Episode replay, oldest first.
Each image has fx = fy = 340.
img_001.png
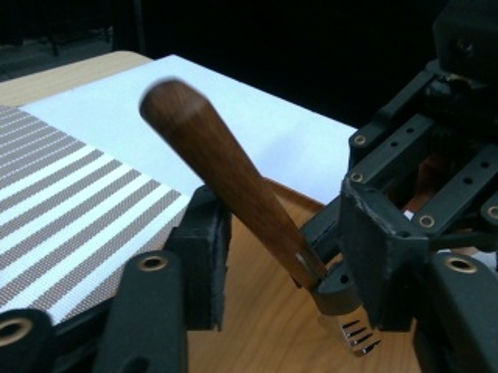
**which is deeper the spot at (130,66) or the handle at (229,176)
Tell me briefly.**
The spot at (130,66) is farther.

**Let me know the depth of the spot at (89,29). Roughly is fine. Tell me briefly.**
Estimated at 2.32 meters.

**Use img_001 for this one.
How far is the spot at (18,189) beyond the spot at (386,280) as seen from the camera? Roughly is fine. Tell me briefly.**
The spot at (18,189) sits 0.20 meters further back.

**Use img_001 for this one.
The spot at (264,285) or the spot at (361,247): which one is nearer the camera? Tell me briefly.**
That's the spot at (361,247).

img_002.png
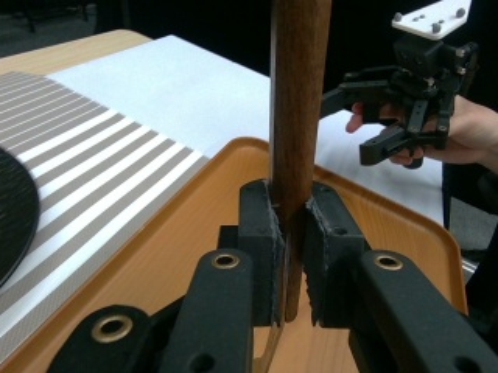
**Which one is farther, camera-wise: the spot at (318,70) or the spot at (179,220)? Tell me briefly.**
The spot at (179,220) is further.

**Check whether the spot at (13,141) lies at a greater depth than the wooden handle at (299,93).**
yes

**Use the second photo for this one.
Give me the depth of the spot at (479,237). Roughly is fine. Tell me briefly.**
Roughly 1.41 meters.

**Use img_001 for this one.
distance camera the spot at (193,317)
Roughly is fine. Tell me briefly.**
Maybe 0.08 meters.

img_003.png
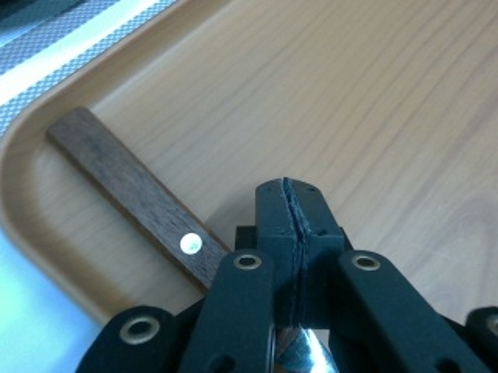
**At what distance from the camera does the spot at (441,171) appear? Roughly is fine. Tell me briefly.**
It's roughly 0.13 meters from the lens.

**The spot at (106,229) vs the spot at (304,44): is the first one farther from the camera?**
no

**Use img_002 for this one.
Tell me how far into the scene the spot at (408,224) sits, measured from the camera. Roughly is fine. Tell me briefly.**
Looks like 0.37 meters.

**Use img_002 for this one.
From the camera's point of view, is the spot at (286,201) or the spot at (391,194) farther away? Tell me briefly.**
My answer is the spot at (391,194).

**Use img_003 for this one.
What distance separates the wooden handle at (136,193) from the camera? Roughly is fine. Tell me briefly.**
About 0.11 meters from the camera.

